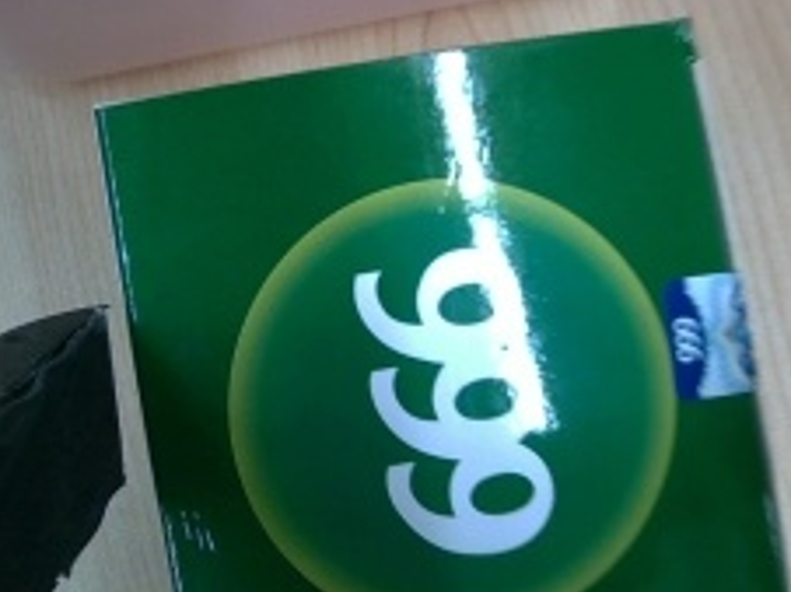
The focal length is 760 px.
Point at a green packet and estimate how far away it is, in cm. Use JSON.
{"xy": [435, 296], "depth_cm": 9.1}
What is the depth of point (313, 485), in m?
0.090
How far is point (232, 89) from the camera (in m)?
0.092
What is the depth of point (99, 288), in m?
0.162
